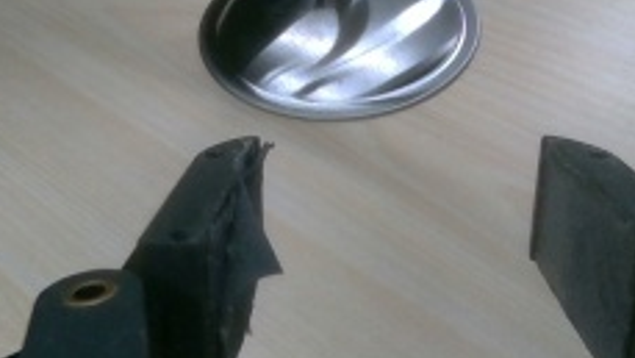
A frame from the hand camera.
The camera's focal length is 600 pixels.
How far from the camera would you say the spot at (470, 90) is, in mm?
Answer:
~280 mm
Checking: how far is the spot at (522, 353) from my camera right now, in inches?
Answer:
~7.9 in
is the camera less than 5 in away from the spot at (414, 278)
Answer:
no
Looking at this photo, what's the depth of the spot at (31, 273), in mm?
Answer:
~236 mm
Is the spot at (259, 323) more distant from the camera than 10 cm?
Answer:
yes
